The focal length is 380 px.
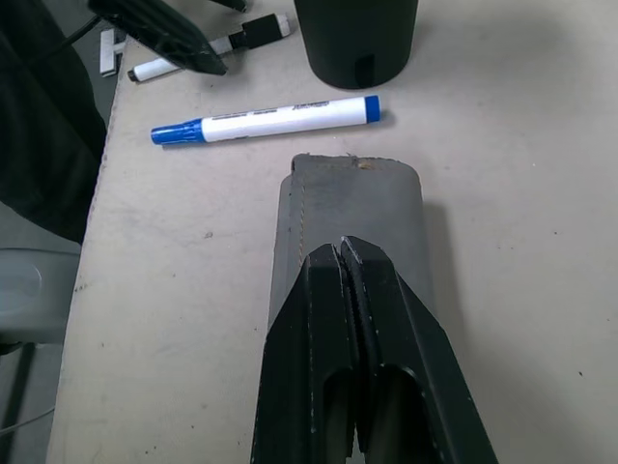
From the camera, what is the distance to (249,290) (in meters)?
0.171

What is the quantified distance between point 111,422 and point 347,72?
8.04 inches

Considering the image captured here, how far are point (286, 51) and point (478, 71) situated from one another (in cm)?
11.8

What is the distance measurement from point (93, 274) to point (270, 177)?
0.333ft

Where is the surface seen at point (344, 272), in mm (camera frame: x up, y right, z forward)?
(-9, 8, 80)

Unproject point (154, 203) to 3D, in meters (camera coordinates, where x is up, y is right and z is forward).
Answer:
(0.014, -0.081, 0.206)

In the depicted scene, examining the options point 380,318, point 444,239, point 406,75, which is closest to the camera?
point 380,318

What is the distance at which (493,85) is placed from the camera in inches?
8.10

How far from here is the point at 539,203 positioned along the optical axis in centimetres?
16.8

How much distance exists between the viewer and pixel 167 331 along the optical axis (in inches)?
6.62

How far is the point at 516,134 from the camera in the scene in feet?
0.615

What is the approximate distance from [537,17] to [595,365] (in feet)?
0.651

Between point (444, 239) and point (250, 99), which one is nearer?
point (444, 239)

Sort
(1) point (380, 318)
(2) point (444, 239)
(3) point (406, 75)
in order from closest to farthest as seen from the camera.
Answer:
1. (1) point (380, 318)
2. (2) point (444, 239)
3. (3) point (406, 75)

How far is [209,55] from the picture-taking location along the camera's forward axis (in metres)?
0.223

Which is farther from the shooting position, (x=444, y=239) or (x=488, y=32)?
(x=488, y=32)

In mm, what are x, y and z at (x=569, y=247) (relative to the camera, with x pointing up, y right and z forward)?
(-8, 109, 156)

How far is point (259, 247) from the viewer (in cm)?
18.1

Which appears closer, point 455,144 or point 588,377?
point 588,377

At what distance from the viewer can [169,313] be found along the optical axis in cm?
17.2

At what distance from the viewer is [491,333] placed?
0.473 ft

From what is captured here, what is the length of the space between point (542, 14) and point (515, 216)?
14.3 centimetres

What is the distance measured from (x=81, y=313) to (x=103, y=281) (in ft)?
0.057
